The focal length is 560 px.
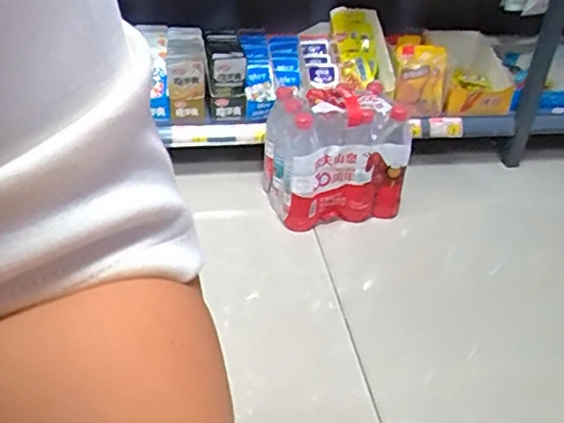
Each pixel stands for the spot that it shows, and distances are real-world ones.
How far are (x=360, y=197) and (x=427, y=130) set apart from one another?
37.5 cm

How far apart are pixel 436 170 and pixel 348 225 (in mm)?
450

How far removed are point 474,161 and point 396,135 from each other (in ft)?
1.380

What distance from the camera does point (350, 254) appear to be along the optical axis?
4.090 feet

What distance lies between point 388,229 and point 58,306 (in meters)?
1.126

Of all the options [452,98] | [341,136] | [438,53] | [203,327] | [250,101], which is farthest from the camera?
[452,98]

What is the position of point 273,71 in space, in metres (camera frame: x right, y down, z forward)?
(-0.019, -0.329, 1.313)

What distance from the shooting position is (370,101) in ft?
3.759

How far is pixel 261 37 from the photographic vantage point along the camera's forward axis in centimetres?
127.4

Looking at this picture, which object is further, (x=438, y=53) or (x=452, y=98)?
(x=452, y=98)

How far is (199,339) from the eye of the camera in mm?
162

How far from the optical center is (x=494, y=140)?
1569 millimetres

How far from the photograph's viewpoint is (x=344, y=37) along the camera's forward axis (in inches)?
56.51

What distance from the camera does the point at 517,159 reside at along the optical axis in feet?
5.205

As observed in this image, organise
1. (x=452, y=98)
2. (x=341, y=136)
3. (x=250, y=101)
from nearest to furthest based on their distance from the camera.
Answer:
(x=341, y=136), (x=250, y=101), (x=452, y=98)

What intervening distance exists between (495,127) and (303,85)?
2.023ft

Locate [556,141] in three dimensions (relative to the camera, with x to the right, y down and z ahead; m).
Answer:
(0.781, -0.198, 1.590)

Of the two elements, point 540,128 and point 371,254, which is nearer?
point 371,254

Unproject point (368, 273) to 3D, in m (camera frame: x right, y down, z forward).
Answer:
(0.203, 0.146, 1.317)

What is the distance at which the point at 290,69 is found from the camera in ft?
4.390

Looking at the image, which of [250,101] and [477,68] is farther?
[477,68]

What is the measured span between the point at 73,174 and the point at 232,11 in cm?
123.1

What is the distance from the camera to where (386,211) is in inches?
47.15
